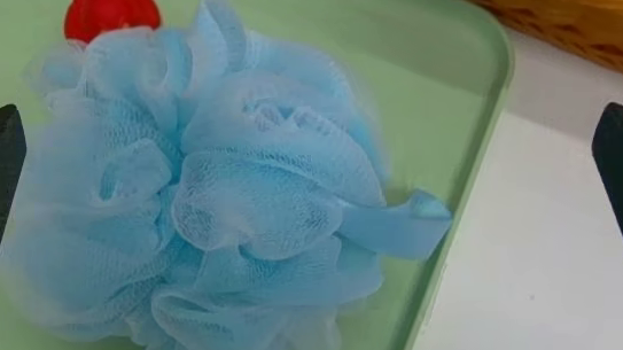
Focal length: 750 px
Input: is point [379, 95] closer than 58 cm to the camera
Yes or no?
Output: yes
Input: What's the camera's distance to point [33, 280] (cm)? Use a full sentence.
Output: Seen from the camera, point [33, 280] lies at a depth of 23.5 cm.
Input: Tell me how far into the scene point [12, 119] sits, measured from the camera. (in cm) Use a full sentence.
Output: The z-distance from the camera to point [12, 119] is 10.9 cm.
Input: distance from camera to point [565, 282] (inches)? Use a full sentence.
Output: The distance from the camera to point [565, 282] is 13.1 in.
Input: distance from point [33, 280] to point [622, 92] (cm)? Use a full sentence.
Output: The distance separating point [33, 280] and point [622, 92] is roughly 28.6 cm.
